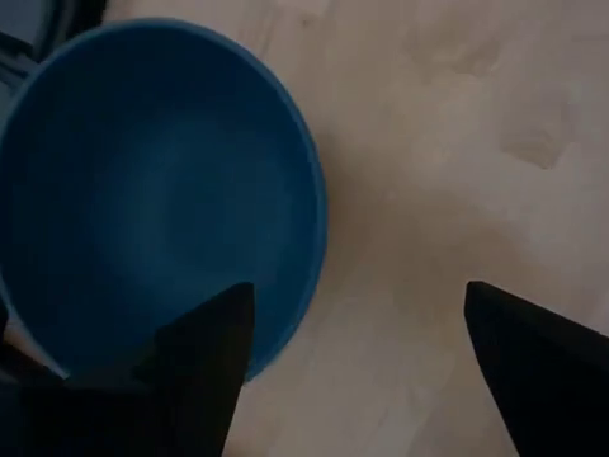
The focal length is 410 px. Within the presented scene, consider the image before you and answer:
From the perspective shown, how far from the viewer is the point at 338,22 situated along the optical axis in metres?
0.23

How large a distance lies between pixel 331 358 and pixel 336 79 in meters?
0.15

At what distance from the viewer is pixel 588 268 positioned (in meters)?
0.19

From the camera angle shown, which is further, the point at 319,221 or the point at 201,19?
the point at 201,19

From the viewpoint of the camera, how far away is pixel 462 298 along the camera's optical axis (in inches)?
8.03

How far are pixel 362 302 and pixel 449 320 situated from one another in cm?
4.6

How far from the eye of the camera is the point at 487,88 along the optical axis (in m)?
0.20

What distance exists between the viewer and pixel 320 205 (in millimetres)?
159

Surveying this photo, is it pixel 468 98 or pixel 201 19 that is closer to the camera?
pixel 468 98

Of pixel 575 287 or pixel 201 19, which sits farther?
pixel 201 19

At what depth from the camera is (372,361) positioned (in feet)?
0.71

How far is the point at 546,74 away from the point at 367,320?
152mm

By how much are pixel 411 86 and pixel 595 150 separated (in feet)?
0.31

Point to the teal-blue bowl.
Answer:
(154, 191)

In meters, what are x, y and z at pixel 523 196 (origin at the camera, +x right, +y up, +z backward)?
(0.108, 0.016, -0.197)

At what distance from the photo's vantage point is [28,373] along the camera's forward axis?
0.27m

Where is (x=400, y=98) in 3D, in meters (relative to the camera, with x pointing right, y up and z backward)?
(0.051, 0.069, -0.215)

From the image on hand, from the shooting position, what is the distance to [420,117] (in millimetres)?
212
